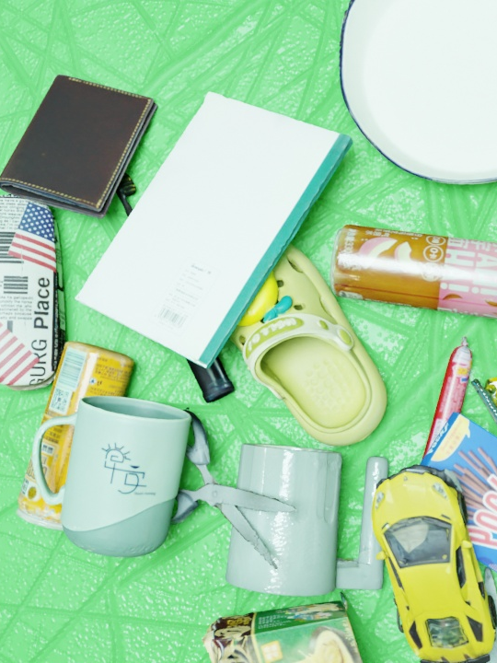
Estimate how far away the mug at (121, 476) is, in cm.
63.5
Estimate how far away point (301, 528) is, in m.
0.602
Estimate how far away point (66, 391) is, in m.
0.657
